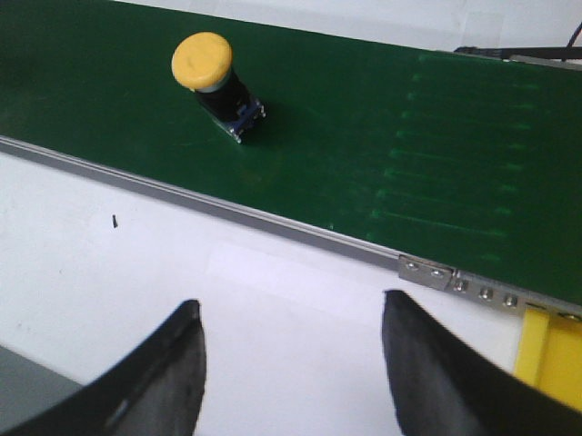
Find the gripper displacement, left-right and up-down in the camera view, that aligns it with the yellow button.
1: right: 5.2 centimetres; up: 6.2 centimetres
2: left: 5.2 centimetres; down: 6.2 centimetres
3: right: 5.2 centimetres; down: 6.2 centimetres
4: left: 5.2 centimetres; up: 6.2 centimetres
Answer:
4
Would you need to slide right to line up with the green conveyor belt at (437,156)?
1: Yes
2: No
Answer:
1
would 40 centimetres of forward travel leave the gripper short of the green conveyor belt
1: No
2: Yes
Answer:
1
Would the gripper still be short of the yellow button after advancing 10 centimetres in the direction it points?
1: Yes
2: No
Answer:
1
